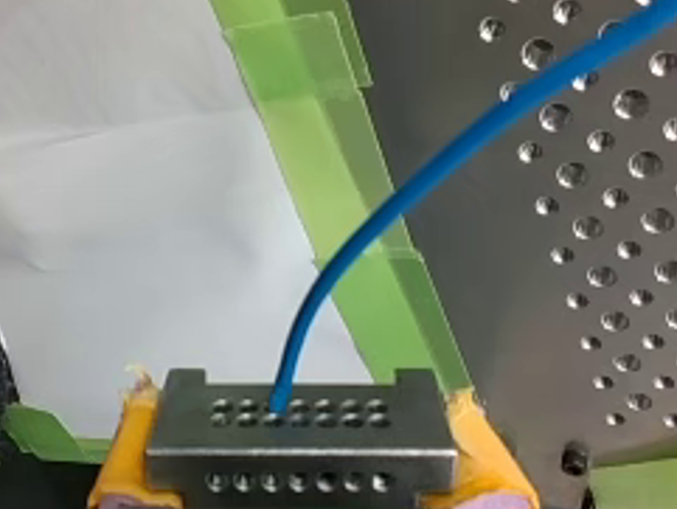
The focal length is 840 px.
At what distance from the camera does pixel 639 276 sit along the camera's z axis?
0.276 m

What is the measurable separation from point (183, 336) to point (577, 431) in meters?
0.179

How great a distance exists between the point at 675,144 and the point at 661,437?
0.129 metres

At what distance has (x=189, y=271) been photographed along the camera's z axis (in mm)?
360

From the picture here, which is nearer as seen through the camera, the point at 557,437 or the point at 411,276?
the point at 411,276

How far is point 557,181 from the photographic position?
0.263 m

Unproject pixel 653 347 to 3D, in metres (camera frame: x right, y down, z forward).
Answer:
(0.107, 0.032, 0.294)

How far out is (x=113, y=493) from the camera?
11.3 centimetres

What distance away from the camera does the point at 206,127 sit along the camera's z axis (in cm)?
30.0

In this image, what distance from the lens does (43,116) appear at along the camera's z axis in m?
0.337

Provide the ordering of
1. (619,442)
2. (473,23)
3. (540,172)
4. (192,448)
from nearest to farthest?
1. (192,448)
2. (473,23)
3. (540,172)
4. (619,442)

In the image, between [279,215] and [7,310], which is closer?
[279,215]

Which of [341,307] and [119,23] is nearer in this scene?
[119,23]

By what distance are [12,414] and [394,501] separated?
472 mm

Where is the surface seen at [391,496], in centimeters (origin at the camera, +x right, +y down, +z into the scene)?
(0.8, 3.4, 11.8)

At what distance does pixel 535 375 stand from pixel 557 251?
6.1 cm

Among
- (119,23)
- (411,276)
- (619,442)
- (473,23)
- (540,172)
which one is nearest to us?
(473,23)

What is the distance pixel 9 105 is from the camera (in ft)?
1.126

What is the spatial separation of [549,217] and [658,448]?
11.5 centimetres

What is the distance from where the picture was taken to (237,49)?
0.272 meters

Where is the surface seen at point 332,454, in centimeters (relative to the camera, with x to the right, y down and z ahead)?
(-0.1, 2.8, 11.5)

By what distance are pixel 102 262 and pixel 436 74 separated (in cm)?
20.1

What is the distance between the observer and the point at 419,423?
0.120m
